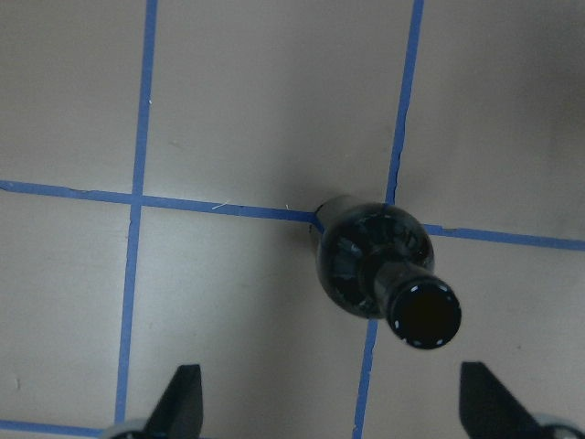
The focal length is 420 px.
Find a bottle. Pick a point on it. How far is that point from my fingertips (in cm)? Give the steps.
Where the fingertips would meet: at (327, 372), depth ≈ 16.0 cm
Bottle: at (372, 247), depth ≈ 24.2 cm
Forward = object depth - fingertip depth = 24.2 - 16.0 = 8.2 cm
Right of the fingertips ≈ 3.2 cm
Down from the fingertips ≈ -4.2 cm
Total distance = √(forward² + right² + down²) = √(8.2² + 3.2² + (-4.2)²) = 9.8 cm
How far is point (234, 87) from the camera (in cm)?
39.5
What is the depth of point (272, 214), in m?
0.409
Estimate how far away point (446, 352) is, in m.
0.428
